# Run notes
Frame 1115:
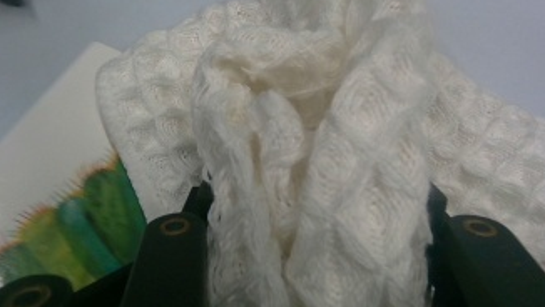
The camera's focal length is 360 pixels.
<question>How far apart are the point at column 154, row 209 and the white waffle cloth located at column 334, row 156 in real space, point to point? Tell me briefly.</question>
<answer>5.0 cm</answer>
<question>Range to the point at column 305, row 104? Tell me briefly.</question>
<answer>9.2 cm from the camera.</answer>
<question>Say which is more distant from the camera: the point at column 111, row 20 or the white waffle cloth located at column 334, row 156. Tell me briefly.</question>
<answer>The point at column 111, row 20 is deeper.</answer>
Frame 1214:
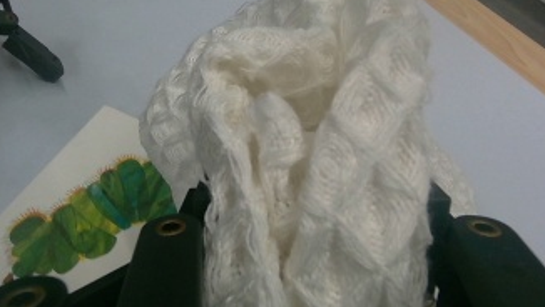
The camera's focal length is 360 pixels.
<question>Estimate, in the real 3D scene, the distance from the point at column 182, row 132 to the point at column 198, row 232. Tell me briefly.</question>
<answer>Somewhere around 3.4 cm.</answer>
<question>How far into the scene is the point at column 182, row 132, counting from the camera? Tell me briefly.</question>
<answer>I'd say 9.6 cm.</answer>
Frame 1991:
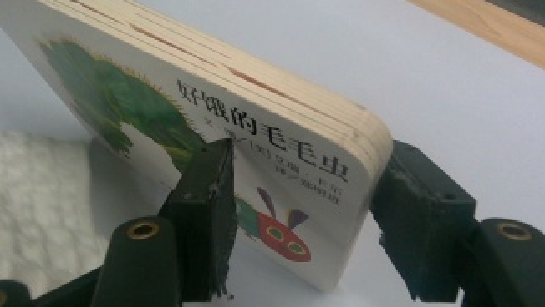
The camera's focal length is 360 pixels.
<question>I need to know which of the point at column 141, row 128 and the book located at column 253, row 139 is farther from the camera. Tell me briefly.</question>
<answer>The point at column 141, row 128 is more distant.</answer>
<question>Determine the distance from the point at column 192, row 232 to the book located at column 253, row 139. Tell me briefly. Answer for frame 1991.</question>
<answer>approx 2.8 cm</answer>
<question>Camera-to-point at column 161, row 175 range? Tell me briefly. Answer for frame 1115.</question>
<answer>Roughly 9.3 cm from the viewpoint.</answer>
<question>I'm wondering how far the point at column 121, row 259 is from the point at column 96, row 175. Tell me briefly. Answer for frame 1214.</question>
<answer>It's about 5.5 cm.</answer>
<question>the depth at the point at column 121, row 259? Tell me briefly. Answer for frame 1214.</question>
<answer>Its depth is about 19.6 cm.</answer>
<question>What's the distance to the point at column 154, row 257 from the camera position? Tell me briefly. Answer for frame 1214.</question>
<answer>Looks like 6.3 cm.</answer>
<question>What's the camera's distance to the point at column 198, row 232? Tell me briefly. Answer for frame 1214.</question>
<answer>The point at column 198, row 232 sits about 7.1 cm away.</answer>
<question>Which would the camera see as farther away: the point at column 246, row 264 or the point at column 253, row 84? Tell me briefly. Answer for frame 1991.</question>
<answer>The point at column 246, row 264 is further.</answer>
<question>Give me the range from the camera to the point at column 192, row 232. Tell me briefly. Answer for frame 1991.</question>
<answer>Looks like 7.2 cm.</answer>
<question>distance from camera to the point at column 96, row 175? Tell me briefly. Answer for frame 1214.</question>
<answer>Depth: 21.9 cm.</answer>
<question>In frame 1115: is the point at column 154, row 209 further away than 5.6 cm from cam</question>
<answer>yes</answer>
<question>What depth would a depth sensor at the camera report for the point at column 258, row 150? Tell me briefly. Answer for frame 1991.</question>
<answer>About 9.2 cm from the camera.</answer>
